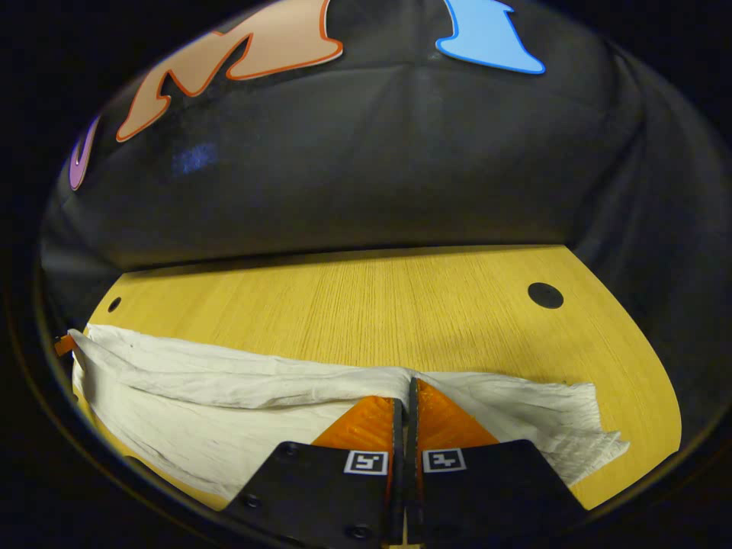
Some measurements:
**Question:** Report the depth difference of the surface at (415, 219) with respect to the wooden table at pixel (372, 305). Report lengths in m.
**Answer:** 0.040

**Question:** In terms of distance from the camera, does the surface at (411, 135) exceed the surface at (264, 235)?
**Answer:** no

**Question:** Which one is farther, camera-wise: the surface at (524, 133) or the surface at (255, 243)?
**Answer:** surface at (255, 243)

